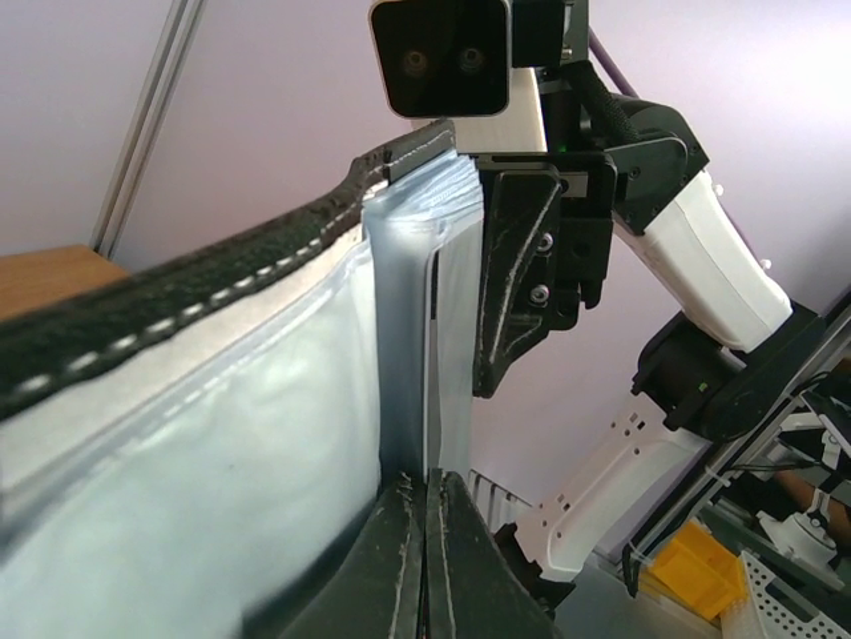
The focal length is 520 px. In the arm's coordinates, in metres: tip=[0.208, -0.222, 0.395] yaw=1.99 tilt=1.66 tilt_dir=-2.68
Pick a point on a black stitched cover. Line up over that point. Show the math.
Black stitched cover: pixel (63, 345)
Going straight down, the gripper lands at: (424, 500)
Gap right in the image ≈ -0.049 m
Gap up in the image ≈ -0.041 m, ignoring height (the point only appears above the landing spot because of the viewpoint)
Image right, in the arm's axes = (cos(yaw), sin(yaw)) = (cos(1.99), sin(1.99)) = (-0.407, 0.913)
Image up, in the arm's axes = (-sin(yaw), cos(yaw)) = (-0.913, -0.407)
Move = gap right * image right + gap up * image up = -0.049 * (-0.407, 0.913) + (-0.041) * (-0.913, -0.407) = (0.057, -0.028) m
Goal = tip + move = (0.208, -0.222) + (0.057, -0.028) = (0.265, -0.250) m
Distance to move = sqrt(0.057^2 + (-0.028)^2) = 0.064 m
Lined up before the move (within 0.02 m)? 0.064 >= 0.02, so no
